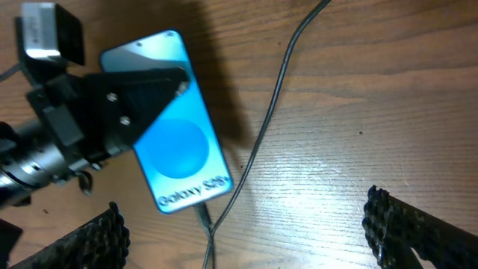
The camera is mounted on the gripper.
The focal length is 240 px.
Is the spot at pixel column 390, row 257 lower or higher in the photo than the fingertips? The spot at pixel column 390, row 257 is lower in the photo.
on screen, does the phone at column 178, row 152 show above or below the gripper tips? In the shot, the phone at column 178, row 152 is above the gripper tips.
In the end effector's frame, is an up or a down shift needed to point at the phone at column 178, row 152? Shift down.
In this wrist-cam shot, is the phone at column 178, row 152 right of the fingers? No.
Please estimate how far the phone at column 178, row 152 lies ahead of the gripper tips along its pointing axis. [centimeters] It's 12.3 cm.
